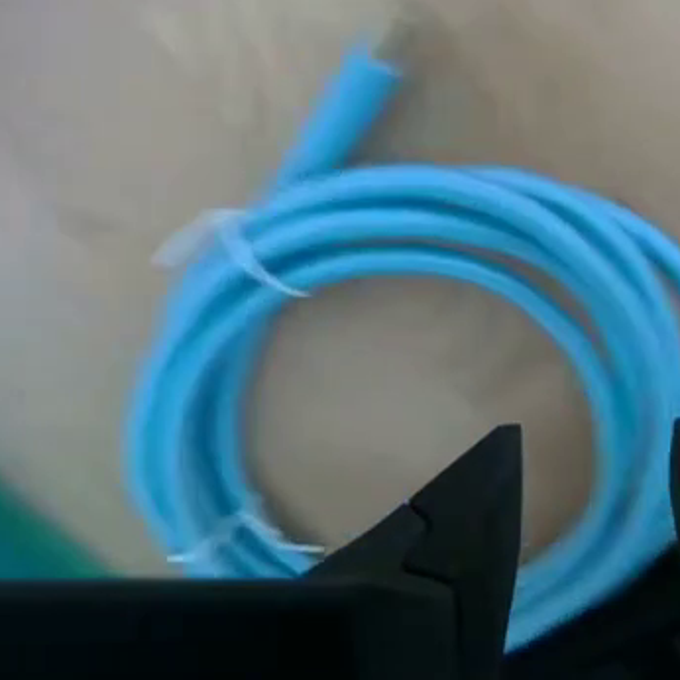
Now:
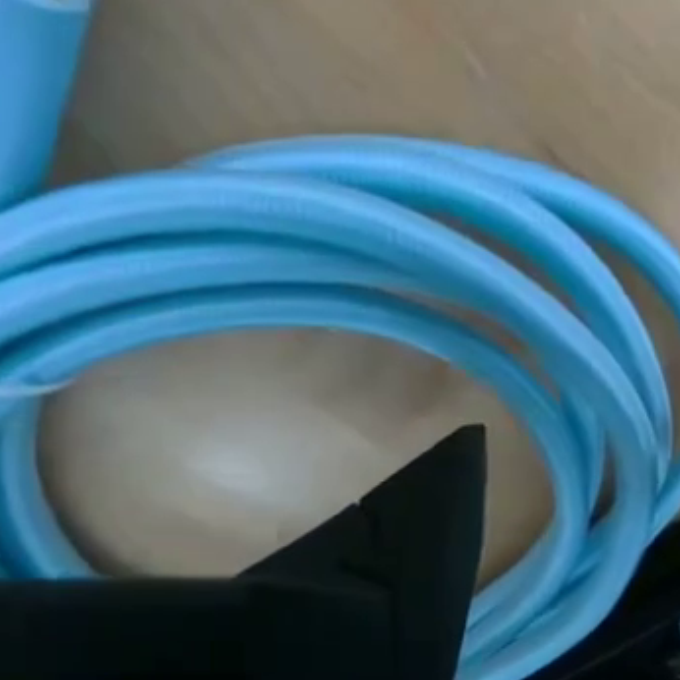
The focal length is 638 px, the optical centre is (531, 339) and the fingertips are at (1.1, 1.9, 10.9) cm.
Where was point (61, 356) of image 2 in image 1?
[310, 274]
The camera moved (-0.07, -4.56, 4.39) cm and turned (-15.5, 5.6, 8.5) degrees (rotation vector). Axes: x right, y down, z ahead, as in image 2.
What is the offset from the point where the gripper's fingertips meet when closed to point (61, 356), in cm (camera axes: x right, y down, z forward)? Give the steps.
Match in image 1: (310, 274)
Lens distortion: small
Corrected for the turn = (310, 274) rotated by (15.5, -5.6, -8.5) degrees = (199, 127)
Shift in y = 127 − 356 = -229 px
Pixels from centre = 127 − 339 = -212 px
Depth = (focal length × move down − pixels from centre × move ahead) ÷ shift = (638 × (-4.56) − (-212) × 4.39) ÷ (-229) = (-2909.28 − (-930.68)) ÷ (-229) = -1978.6 ÷ (-229) = 8.6 cm
Right of the camera = (x − centre x) × depth ÷ focal length = (61 − 531) × 8.6 ÷ 638 = -6.3 cm
Down from the camera = (y − centre y) × depth ÷ focal length = (356 − 339) × 8.6 ÷ 638 = 0.2 cm
From the fingertips = (right, down, depth) − fingertips = (-6.3, 0.2, 8.6) − (1.1, 1.9, 10.9) = (-7.4, -1.7, -2.3) cm
Between the fingers? no
